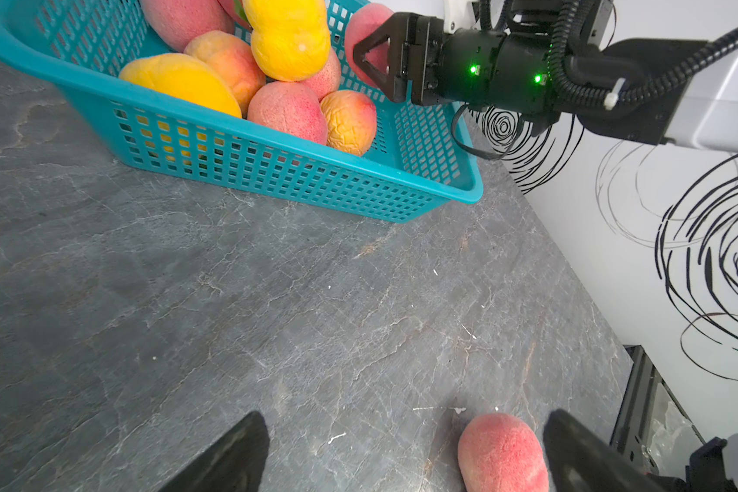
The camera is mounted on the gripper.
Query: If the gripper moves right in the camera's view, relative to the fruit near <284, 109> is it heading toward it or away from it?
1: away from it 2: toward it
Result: 1
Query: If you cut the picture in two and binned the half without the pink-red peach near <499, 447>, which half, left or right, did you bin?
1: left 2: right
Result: 1
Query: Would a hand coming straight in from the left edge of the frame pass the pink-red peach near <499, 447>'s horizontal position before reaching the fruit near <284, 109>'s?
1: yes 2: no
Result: 2
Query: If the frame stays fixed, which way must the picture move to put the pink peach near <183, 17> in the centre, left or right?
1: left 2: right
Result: 2
